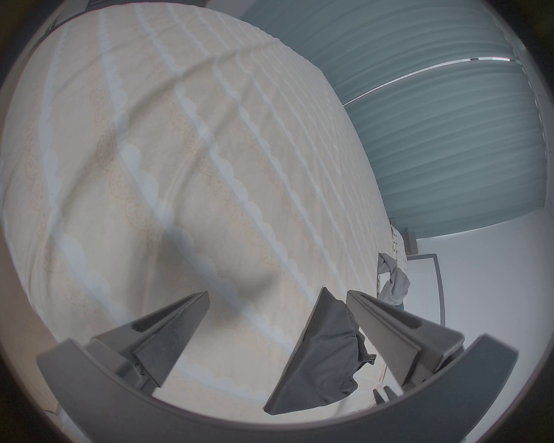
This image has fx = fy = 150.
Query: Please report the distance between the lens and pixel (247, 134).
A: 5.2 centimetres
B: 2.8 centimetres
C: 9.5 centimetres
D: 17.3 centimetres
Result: D
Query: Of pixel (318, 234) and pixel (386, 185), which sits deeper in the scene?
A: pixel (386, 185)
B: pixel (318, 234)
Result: A
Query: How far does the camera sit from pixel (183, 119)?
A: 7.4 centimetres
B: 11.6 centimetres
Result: B
